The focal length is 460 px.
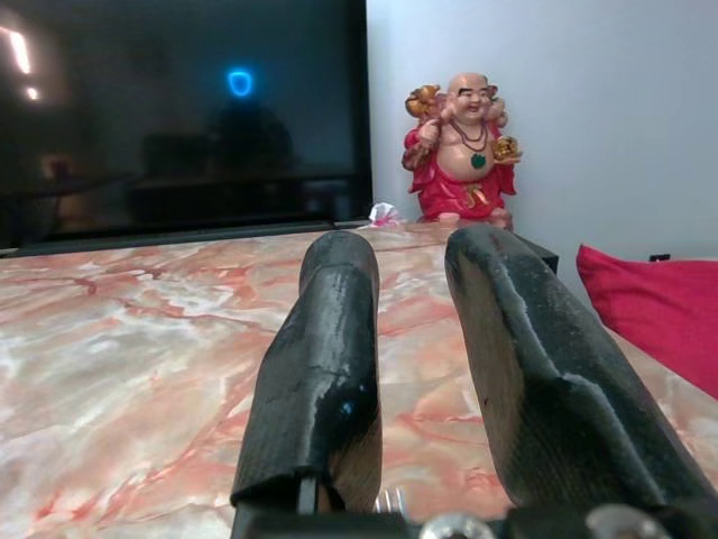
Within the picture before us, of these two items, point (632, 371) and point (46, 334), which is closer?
point (632, 371)

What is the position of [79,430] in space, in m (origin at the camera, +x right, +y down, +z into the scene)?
(-0.206, 0.124, 0.329)

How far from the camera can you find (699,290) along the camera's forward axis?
0.717m

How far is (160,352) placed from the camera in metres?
0.437

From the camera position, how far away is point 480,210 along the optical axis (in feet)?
4.065

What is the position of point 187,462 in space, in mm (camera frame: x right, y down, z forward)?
(-112, 132, 294)

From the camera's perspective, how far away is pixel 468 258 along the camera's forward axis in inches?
3.43

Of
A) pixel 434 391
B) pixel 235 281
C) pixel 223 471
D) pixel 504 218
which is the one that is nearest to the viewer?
pixel 223 471

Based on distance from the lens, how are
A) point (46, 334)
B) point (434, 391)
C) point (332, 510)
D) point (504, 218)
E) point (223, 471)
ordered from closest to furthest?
point (332, 510) → point (223, 471) → point (434, 391) → point (46, 334) → point (504, 218)

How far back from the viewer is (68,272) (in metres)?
0.698

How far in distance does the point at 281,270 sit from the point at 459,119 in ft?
2.524

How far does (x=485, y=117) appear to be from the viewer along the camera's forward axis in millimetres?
1220

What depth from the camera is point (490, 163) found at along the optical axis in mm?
1213

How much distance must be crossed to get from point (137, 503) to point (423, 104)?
44.84 inches

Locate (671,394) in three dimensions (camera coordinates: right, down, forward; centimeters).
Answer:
(24.5, 10.3, 34.6)

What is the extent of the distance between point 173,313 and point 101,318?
83 mm

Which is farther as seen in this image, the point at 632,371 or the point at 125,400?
the point at 125,400

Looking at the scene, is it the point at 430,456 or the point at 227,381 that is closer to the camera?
the point at 430,456

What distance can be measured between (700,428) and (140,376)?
44.0cm

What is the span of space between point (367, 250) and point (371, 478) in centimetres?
4.2

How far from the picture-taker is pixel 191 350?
1.432ft

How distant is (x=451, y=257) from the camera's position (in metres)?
0.101

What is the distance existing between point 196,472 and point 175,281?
39.3 cm
